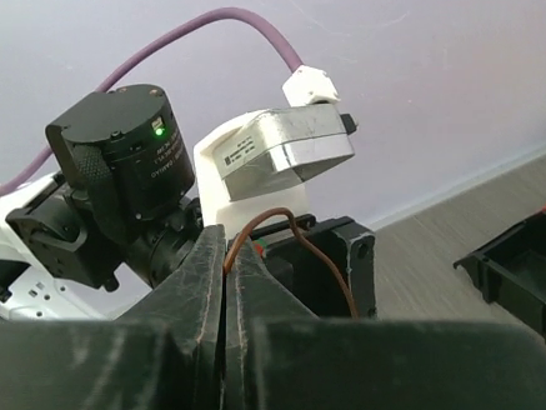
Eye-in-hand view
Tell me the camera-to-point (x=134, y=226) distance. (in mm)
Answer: 259
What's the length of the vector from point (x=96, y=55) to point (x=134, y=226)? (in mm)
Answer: 430
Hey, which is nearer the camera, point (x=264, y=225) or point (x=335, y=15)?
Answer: point (x=264, y=225)
